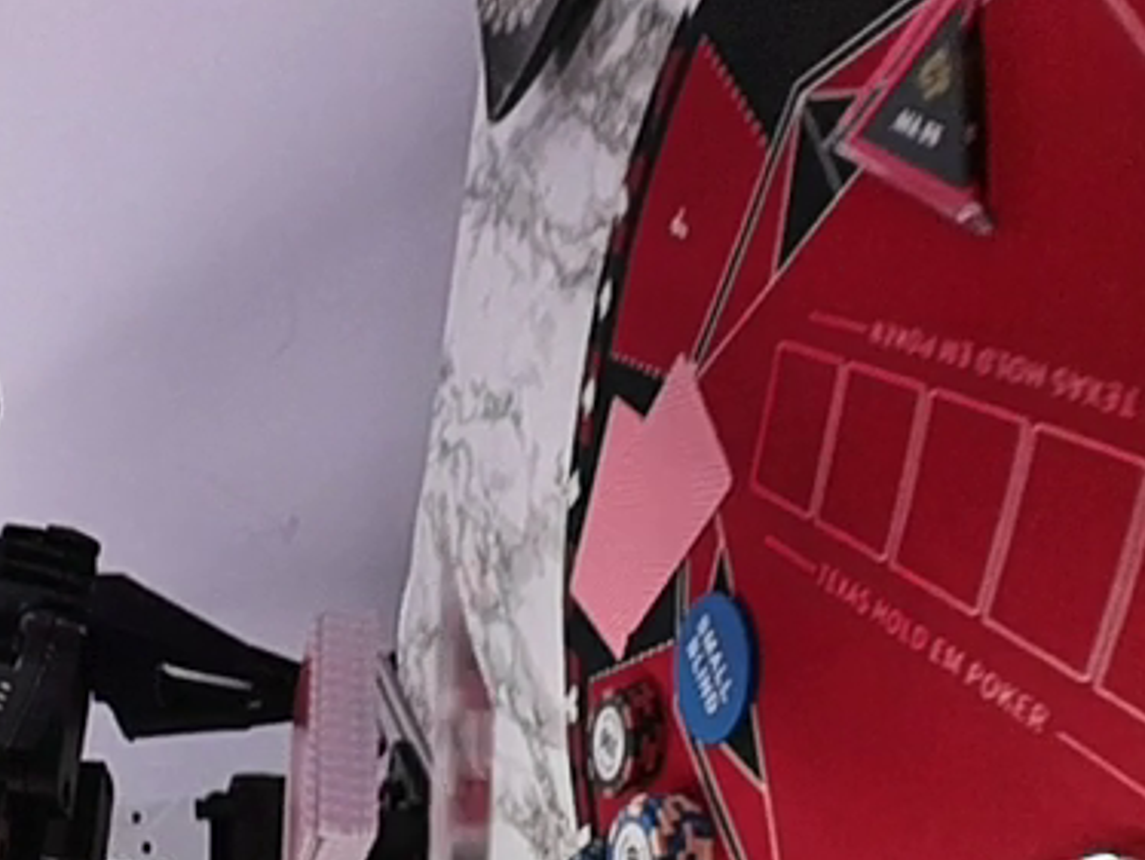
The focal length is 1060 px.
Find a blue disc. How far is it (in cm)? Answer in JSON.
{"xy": [714, 641], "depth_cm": 32.5}
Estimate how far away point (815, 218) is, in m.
0.290
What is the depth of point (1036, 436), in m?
0.202
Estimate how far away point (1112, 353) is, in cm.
18.1
